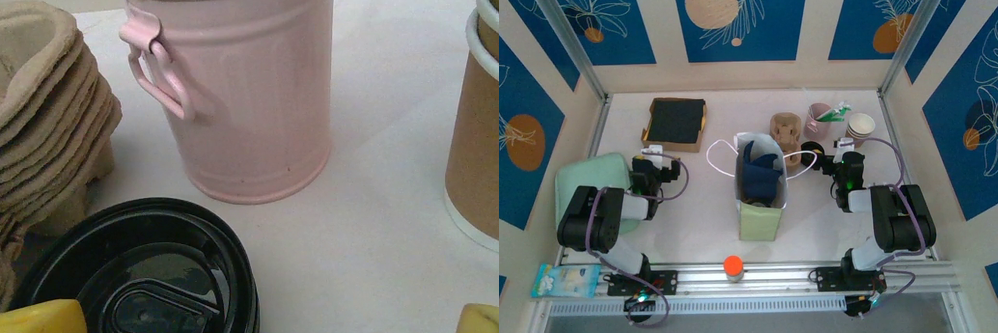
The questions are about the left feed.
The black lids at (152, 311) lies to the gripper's left.
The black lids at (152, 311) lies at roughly 5.9 inches from the camera.
